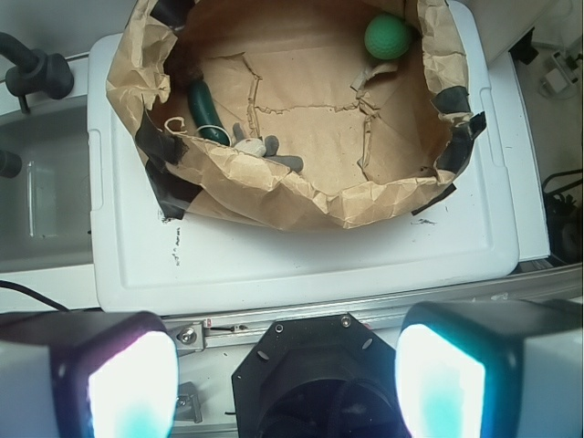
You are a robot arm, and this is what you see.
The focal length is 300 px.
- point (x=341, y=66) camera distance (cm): 30.0
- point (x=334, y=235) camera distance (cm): 29.3
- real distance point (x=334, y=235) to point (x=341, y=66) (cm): 17.2
